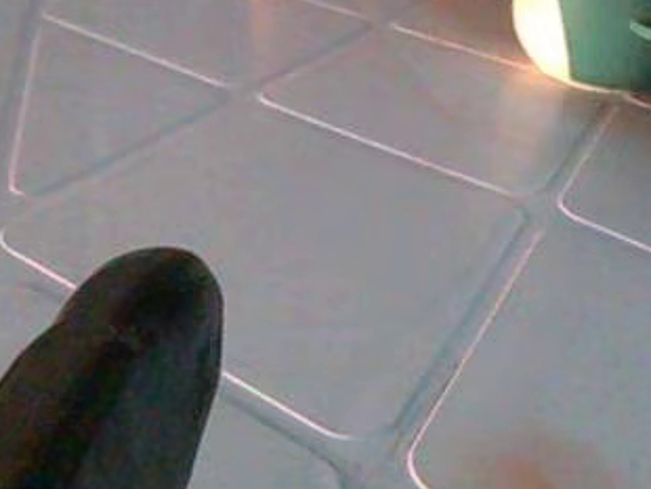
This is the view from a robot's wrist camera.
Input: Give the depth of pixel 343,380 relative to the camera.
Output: 6.4in.
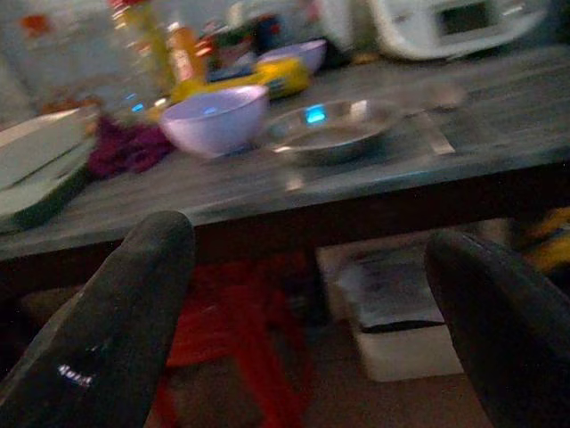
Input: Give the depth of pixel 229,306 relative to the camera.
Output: 24.9in.
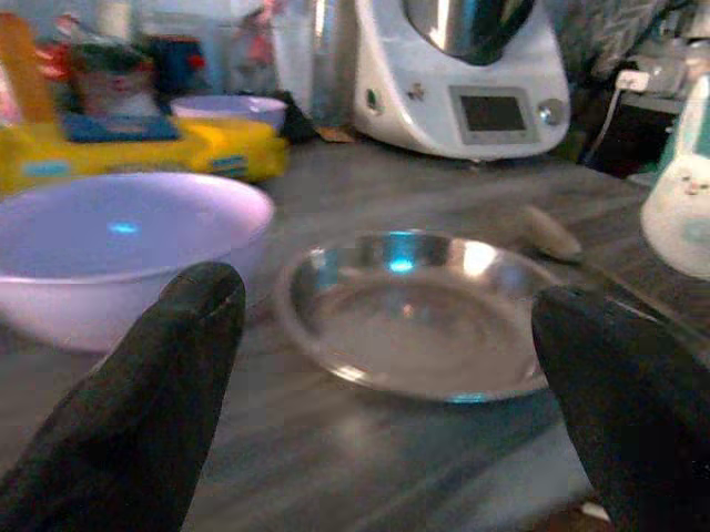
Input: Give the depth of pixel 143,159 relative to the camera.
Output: 14.5in.
